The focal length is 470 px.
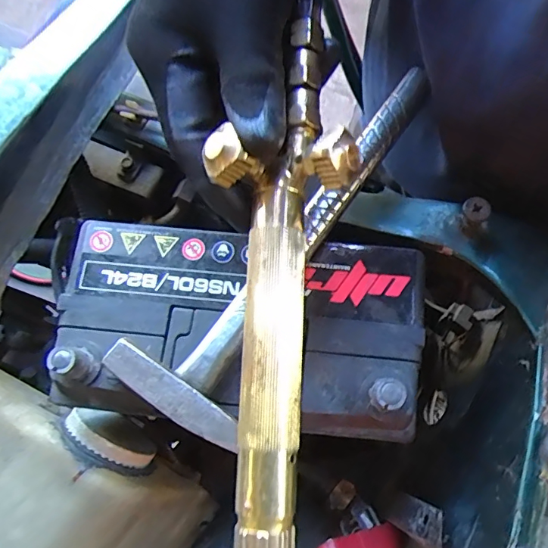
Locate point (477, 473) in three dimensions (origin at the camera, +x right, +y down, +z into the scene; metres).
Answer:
(0.123, 0.120, 0.269)

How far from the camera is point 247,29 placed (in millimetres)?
206

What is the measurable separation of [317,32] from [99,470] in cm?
30.2

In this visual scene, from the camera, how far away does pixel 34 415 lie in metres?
0.342

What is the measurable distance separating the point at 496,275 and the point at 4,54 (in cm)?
41.7

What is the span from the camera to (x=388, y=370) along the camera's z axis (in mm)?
277

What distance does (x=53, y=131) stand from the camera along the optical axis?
0.364m

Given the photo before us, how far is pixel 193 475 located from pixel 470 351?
261mm

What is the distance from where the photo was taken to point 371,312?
0.948ft

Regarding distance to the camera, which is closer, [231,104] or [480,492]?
[231,104]

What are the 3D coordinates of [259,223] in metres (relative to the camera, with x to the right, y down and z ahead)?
(-0.006, -0.023, 0.222)

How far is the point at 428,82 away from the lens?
1.033 ft

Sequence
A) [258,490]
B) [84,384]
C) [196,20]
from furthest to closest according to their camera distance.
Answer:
[84,384]
[196,20]
[258,490]

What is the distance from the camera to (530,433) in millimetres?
240

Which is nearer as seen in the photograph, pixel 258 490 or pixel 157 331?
pixel 258 490

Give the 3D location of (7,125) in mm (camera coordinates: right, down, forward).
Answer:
(-175, -97, 325)

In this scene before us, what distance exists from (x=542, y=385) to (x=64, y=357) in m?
0.272

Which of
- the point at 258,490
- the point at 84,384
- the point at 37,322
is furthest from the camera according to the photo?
the point at 37,322

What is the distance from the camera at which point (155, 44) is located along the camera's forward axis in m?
0.225

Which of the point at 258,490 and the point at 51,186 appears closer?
the point at 258,490

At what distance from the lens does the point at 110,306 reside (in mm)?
303

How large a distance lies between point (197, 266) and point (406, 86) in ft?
0.609

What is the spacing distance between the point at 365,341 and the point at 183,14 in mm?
196
